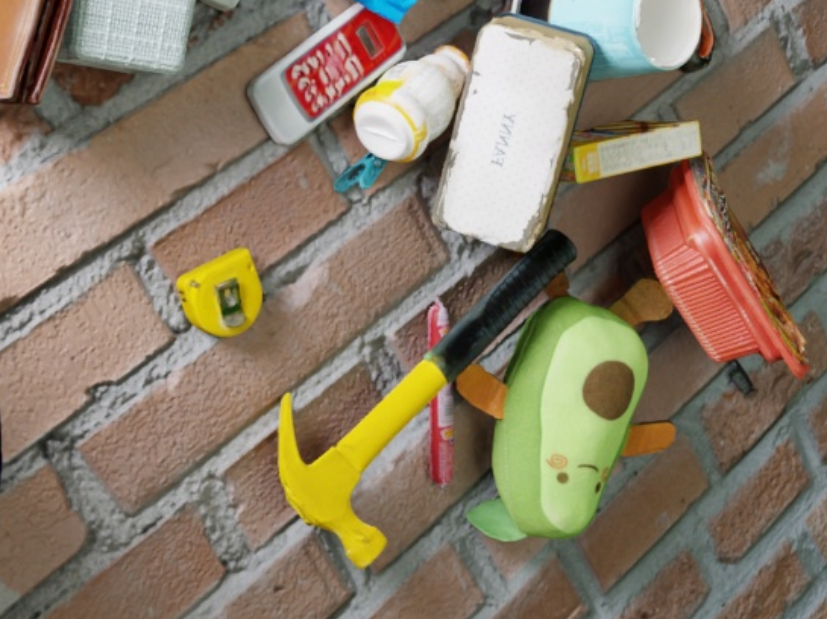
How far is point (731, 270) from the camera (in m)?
1.15
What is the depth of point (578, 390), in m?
1.09
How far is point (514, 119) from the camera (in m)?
1.03
